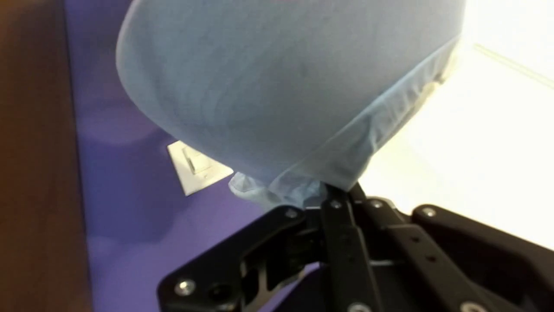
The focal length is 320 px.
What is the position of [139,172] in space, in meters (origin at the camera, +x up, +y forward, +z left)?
(-0.025, 0.549, 0.240)

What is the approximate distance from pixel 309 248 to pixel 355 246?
0.098 feet

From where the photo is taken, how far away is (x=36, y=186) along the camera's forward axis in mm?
420

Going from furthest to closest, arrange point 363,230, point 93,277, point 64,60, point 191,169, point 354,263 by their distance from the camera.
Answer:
1. point 64,60
2. point 191,169
3. point 93,277
4. point 363,230
5. point 354,263

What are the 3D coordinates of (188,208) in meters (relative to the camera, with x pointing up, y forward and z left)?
(-0.078, 0.483, 0.138)

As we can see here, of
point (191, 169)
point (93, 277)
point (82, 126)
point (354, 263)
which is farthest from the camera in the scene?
point (82, 126)

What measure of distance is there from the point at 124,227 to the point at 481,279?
485 millimetres

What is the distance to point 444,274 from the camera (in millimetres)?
84

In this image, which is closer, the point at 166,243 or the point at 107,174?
the point at 166,243

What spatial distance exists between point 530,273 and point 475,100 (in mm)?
549

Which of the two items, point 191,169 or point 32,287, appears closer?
point 32,287

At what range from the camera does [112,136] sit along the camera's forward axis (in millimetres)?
618

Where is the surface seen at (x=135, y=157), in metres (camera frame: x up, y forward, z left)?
(0.000, 0.573, 0.258)

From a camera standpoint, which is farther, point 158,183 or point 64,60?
point 64,60

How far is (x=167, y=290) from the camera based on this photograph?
0.09m

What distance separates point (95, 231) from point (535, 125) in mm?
702

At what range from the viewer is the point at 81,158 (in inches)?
23.43

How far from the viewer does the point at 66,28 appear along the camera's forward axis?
0.96m

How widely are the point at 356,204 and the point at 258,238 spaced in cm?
5.1

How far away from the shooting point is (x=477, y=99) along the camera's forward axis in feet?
1.81

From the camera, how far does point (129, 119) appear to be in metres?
0.64

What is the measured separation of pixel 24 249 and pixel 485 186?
0.59 m

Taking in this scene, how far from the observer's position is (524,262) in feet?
0.31
